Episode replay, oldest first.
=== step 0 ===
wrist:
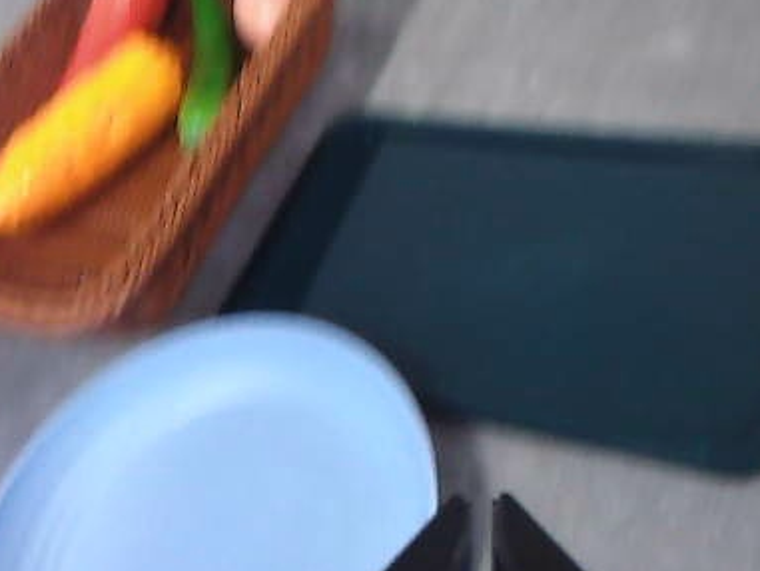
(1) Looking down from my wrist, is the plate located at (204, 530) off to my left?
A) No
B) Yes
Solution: B
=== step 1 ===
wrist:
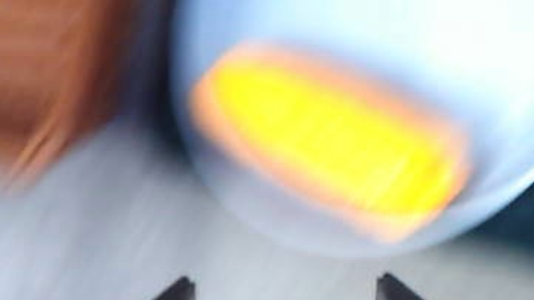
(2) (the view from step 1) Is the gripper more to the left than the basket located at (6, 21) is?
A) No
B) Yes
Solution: A
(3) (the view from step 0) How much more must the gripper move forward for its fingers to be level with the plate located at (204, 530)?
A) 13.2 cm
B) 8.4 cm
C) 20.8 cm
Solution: C
